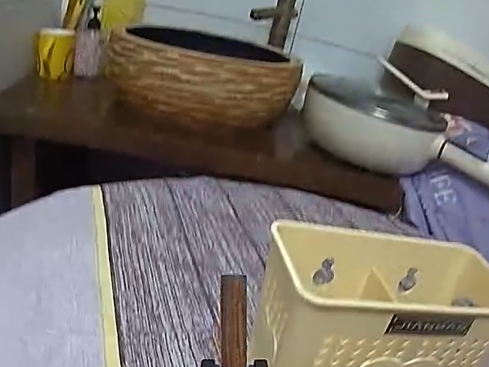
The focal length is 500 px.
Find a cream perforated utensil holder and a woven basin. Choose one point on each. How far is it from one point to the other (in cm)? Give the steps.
Cream perforated utensil holder: pixel (372, 328), depth ≈ 22.7 cm
Woven basin: pixel (183, 77), depth ≈ 78.7 cm
Gap in the image plane ≈ 35.1 cm
Depth gap = 78.7 − 22.7 = 56.0 cm
Straight-line distance = √(gap in the image plane² + depth gap²) = √(35.1² + 56.0²) = 66.1 cm
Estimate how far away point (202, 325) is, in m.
0.417
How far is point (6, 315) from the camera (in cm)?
36.9
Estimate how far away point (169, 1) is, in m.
1.102
